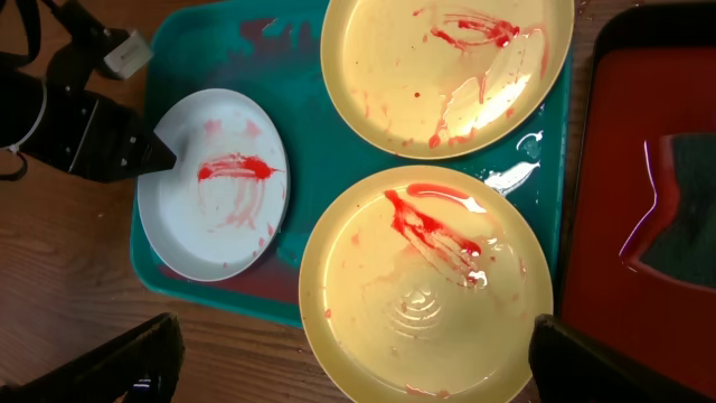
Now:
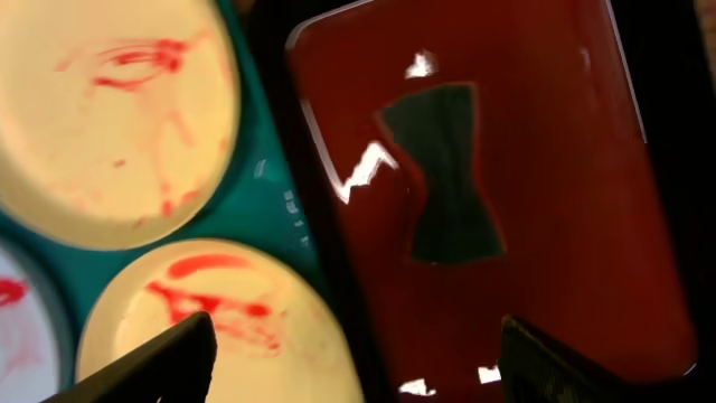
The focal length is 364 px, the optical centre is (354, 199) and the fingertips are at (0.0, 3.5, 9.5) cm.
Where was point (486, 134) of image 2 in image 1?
out of view
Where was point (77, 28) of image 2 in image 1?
out of view
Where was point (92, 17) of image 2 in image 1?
out of view
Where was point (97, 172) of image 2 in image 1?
[395, 94]
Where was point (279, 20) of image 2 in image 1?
[613, 44]
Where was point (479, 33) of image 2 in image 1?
out of view
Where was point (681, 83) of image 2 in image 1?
out of view
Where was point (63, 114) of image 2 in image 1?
[396, 45]
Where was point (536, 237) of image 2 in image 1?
out of view
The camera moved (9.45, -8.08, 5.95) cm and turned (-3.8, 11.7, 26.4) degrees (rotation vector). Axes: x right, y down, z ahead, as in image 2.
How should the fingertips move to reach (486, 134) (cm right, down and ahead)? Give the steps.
Match in image 1: out of view, so can't triangulate
Depth: about 19.9 cm
Right of the camera = (x - centre x) * depth / focal length = (486 - 354) * 19.9 / 364 = 7.2 cm
Down from the camera = (y - centre y) * depth / focal length = (134 - 199) * 19.9 / 364 = -3.6 cm
Offset = (right, down, depth) - fingertips = (7.2, -3.6, 19.9) - (0.0, 3.5, 9.5) = (7.2, -7.1, 10.4) cm
Would the fingertips close on that exact spot? no
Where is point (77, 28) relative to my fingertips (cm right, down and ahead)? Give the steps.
Match in image 1: out of view, so can't triangulate
Depth: about 21.2 cm
Right of the camera: about -16.3 cm
Down from the camera: about -10.1 cm
Offset = (right, down, depth) - fingertips = (-16.3, -10.1, 21.2) - (0.0, 3.5, 9.5) = (-16.3, -13.6, 11.7) cm
Would the fingertips close on that exact spot? no
